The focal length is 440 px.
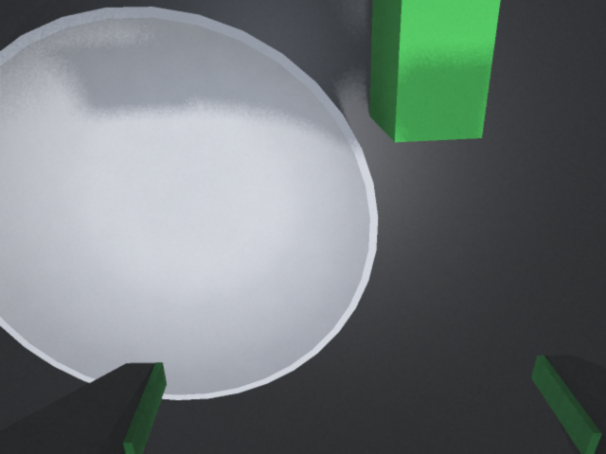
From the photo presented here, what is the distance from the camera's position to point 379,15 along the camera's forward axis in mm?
168

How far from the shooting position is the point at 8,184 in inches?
6.94

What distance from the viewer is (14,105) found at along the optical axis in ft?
0.520

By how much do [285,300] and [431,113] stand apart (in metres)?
0.108

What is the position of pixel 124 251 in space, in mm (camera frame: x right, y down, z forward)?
(-86, 12, 214)

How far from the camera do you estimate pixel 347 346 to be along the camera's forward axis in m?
0.251

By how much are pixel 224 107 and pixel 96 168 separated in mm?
65

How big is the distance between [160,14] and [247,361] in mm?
148

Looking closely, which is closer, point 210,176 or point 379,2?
point 379,2

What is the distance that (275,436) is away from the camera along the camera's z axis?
279 millimetres

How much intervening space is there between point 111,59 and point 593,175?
220 mm

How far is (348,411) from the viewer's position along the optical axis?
27.3cm

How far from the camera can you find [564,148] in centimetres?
20.8

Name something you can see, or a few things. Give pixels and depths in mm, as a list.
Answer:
- bowl [175,201]: 206 mm
- block [432,67]: 145 mm

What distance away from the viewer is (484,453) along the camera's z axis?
295 millimetres

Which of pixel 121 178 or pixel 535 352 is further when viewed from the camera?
pixel 535 352

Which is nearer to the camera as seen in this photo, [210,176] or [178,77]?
[178,77]

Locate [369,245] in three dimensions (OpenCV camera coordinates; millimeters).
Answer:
(26, 7, 173)
